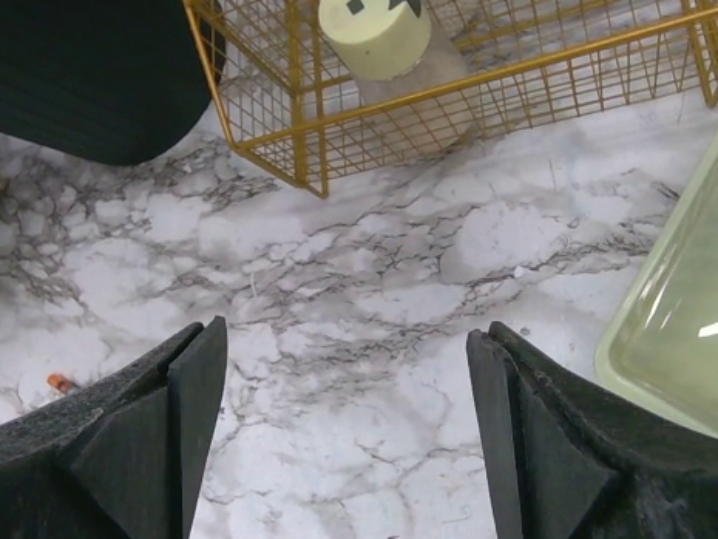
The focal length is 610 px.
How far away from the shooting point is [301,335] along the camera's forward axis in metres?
0.428

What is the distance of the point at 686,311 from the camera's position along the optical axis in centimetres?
33.4

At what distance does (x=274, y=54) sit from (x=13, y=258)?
0.311 meters

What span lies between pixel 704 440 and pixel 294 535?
1.241 ft

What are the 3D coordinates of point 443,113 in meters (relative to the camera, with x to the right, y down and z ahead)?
(0.046, -0.084, 0.324)

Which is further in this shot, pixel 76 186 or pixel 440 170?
pixel 76 186

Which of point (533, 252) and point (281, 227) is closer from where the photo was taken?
point (533, 252)

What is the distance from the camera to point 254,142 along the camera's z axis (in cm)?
32.8

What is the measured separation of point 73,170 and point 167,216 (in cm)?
12.4

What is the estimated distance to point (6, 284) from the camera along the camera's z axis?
1.834ft

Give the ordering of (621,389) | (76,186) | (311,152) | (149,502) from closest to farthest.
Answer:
1. (149,502)
2. (621,389)
3. (311,152)
4. (76,186)

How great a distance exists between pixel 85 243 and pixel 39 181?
9.1cm

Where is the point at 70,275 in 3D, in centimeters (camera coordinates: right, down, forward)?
(-25.1, 0.5, 52.9)

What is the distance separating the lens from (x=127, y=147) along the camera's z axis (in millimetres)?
483

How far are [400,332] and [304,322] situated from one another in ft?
0.235

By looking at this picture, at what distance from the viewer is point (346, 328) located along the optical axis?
41.6 cm

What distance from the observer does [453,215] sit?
1.314ft

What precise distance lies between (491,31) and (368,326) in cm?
21.2

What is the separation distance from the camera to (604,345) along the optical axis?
10.80 inches

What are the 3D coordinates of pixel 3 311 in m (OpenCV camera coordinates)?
(-0.324, 0.038, 0.555)

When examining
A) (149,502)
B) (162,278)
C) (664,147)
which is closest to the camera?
(149,502)

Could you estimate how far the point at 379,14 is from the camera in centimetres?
27.5

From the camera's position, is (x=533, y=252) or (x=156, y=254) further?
(x=156, y=254)
